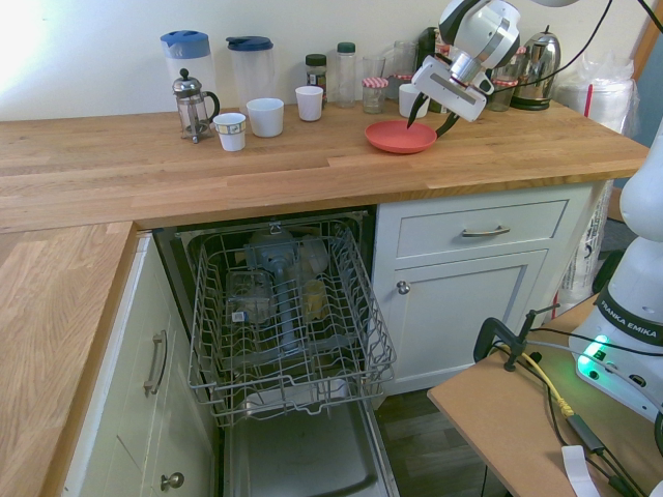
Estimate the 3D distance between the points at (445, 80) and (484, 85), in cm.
9.4
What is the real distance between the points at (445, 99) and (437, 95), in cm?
2.5
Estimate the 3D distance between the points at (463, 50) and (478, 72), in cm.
10.5
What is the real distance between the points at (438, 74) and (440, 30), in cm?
13.4
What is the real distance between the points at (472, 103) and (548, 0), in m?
0.35
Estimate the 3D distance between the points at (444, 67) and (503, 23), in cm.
17.3
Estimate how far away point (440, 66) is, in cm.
100.2
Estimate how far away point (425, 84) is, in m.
1.03
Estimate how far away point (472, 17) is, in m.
0.84
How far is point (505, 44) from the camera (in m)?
0.86
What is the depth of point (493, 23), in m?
0.85
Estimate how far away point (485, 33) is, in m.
0.86
